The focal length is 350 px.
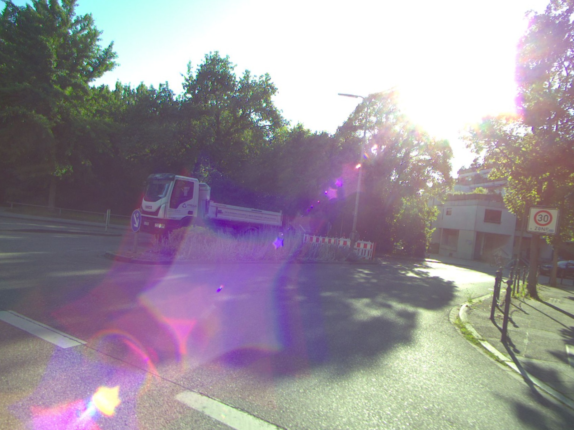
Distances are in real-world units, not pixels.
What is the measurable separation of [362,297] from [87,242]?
393 inches

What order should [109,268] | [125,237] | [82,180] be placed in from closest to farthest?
1. [109,268]
2. [125,237]
3. [82,180]

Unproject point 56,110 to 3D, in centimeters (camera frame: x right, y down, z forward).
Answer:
(-1342, -582, 2103)

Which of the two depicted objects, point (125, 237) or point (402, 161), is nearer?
point (125, 237)

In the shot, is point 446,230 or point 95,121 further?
point 446,230

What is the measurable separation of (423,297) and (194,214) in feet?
30.0

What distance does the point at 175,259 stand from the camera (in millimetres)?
10101

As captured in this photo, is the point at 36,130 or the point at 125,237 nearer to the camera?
the point at 125,237

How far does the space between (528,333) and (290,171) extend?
63.3ft

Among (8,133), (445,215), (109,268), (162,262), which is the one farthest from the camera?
(445,215)

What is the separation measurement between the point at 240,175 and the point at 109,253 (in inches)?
968

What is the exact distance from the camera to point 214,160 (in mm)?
29077

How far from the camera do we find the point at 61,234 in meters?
14.2

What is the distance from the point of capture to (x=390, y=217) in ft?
98.0

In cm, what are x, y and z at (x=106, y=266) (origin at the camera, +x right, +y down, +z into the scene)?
(-423, 116, 838)

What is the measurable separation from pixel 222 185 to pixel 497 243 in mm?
33756

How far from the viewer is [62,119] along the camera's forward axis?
26.2 metres

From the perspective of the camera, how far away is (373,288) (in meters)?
10.5

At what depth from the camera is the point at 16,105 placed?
2190 centimetres

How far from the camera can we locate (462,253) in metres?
40.8

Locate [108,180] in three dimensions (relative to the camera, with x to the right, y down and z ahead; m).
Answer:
(-15.66, -2.92, 31.56)

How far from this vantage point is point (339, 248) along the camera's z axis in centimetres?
1651

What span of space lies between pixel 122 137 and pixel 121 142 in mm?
628
